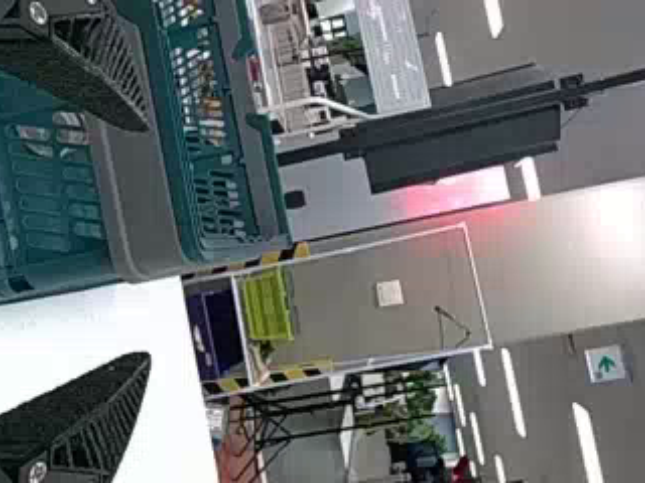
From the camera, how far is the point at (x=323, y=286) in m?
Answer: It's about 2.34 m away.
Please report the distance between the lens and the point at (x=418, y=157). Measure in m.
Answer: Maybe 1.61 m.
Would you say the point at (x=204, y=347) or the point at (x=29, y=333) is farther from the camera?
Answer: The point at (x=204, y=347) is the more distant one.
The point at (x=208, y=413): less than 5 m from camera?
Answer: Yes
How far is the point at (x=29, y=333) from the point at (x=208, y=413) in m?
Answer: Close to 2.07 m.
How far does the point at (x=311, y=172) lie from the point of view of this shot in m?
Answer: I'd estimate 2.35 m.
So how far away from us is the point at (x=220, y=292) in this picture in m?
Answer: The camera is 2.08 m from the point at (x=220, y=292).
